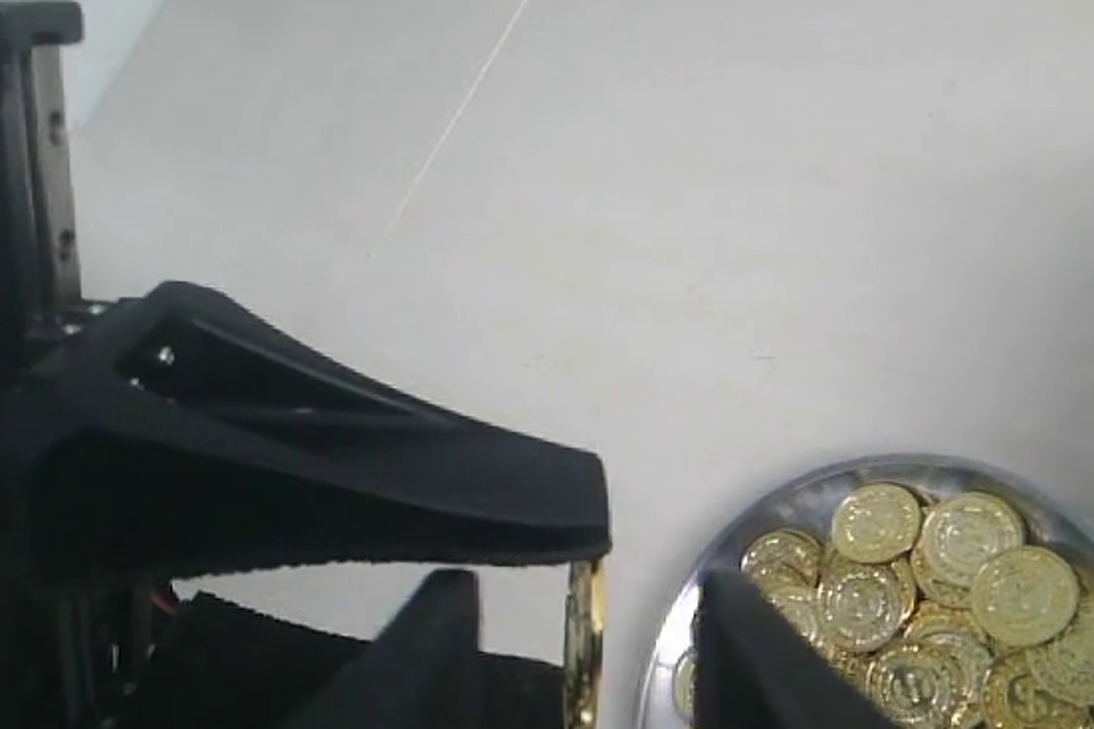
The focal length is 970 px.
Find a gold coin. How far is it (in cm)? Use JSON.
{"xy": [1025, 595], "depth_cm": 32.2}
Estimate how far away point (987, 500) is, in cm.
34.6
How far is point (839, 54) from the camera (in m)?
0.532
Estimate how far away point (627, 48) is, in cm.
68.1
